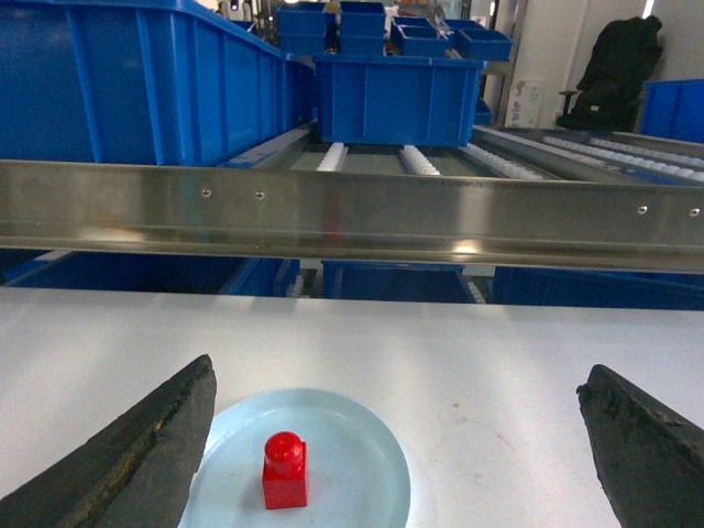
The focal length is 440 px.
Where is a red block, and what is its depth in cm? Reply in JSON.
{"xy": [284, 475], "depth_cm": 30.8}
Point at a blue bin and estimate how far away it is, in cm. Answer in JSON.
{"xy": [355, 112], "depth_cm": 91.1}
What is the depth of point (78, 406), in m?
0.409
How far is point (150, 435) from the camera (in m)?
0.073
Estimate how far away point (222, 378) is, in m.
0.443
